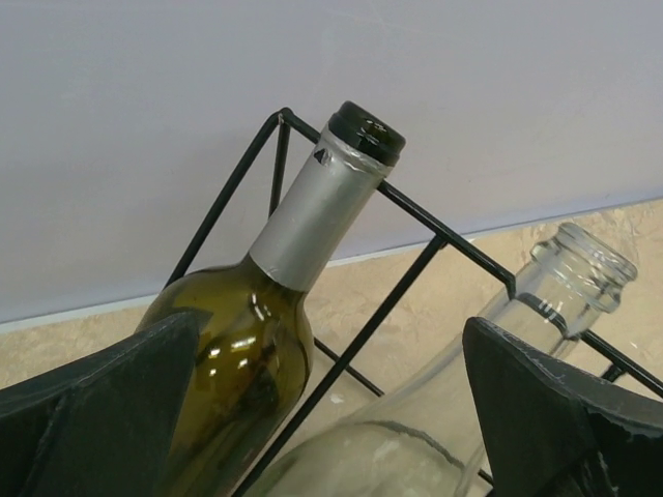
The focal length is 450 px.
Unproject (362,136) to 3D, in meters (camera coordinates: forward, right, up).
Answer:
(0.150, 0.010, 0.038)

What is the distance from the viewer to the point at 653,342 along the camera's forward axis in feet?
1.375

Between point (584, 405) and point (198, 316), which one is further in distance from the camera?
point (198, 316)

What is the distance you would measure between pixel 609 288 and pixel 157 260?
284 millimetres

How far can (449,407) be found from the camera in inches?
6.21

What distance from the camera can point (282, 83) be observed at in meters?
0.228

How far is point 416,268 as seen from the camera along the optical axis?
7.04 inches

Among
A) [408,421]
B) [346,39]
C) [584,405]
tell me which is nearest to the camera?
[584,405]

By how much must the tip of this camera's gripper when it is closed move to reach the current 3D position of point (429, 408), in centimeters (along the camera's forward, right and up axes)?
(1.2, 3.6, -3.3)

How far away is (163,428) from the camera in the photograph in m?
0.123

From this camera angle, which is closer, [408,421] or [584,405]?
[584,405]

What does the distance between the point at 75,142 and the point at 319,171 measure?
138 millimetres

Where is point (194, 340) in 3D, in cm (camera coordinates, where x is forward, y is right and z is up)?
(14.8, -4.5, -3.0)

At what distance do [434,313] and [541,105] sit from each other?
18.7 cm

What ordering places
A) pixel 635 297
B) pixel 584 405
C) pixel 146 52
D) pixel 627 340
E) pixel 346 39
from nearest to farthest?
pixel 584 405 → pixel 146 52 → pixel 346 39 → pixel 627 340 → pixel 635 297

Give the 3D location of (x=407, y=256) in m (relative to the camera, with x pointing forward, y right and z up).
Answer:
(0.414, 0.071, -0.007)

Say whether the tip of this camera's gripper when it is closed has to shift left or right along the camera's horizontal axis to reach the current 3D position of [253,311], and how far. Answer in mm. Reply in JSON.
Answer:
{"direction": "left", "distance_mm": 28}

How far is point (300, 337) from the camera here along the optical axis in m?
0.181

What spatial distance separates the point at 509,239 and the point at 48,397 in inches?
16.99

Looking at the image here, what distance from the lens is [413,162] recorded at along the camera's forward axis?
0.321 meters

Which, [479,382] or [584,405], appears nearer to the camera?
[584,405]

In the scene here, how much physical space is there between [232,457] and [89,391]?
102 millimetres

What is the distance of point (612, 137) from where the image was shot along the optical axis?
37.3cm

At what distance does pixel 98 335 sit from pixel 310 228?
0.801 ft

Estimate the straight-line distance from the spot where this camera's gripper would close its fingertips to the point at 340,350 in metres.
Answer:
0.218

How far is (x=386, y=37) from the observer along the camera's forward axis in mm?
222

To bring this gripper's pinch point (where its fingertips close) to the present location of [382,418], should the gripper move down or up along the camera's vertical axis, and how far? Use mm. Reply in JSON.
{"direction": "down", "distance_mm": 39}
